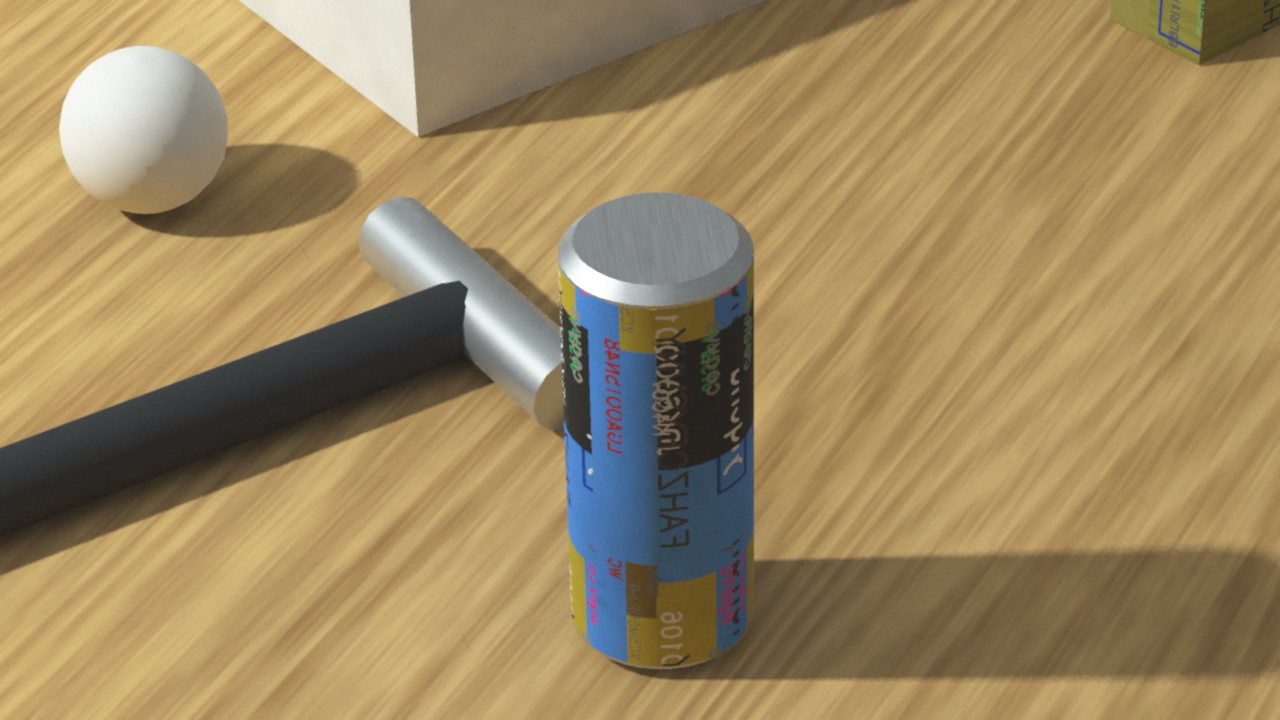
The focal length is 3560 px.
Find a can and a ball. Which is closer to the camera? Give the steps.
Can: at (659, 428), depth ≈ 96.4 cm
Ball: at (143, 129), depth ≈ 118.0 cm
Compare the depths: 96.4 < 118.0
Closer: can
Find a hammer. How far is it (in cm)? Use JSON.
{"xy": [306, 373], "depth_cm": 110.4}
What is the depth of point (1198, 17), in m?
1.275
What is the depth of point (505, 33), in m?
1.256
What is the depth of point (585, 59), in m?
1.285
